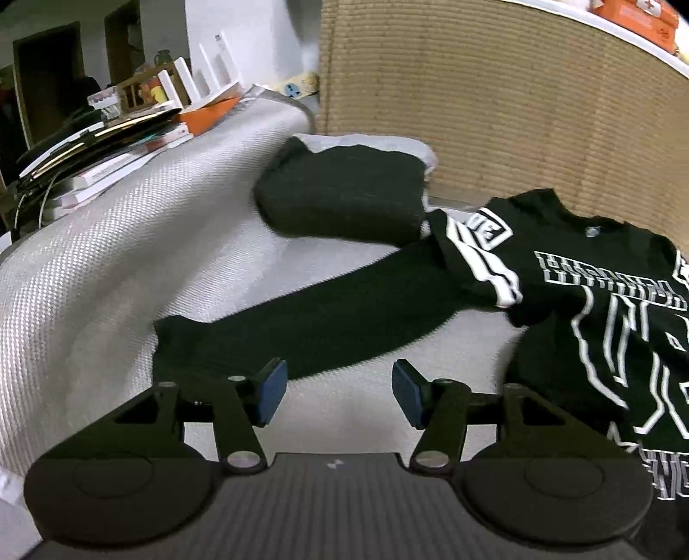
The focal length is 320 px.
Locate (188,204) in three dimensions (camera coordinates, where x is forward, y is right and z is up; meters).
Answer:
(0.290, -0.156, 0.084)

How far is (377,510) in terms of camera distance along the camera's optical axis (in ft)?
0.149

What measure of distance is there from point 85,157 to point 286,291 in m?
0.335

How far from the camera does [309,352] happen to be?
0.970 feet

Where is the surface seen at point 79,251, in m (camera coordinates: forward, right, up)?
(0.176, -0.195, 0.026)

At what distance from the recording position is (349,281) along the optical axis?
13.84 inches

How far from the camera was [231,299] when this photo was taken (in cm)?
34.8

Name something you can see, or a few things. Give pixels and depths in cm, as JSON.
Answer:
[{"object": "rough woven straw-like panel", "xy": [495, 108], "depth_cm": 42.9}, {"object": "matt black knit shirt", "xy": [603, 276], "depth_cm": 31.7}]

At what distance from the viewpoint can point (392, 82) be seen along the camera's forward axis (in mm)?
457

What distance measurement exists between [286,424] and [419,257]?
0.232m

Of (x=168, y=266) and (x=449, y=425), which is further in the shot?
(x=168, y=266)

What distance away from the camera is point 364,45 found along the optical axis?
43.1 cm

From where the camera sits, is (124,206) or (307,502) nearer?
(307,502)

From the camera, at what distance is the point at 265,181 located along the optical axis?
0.401m

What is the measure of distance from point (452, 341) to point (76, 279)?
33.5 centimetres

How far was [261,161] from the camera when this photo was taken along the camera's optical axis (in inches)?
15.47

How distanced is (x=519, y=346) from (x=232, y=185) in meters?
0.360

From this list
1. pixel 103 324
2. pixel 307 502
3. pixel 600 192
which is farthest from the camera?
pixel 600 192
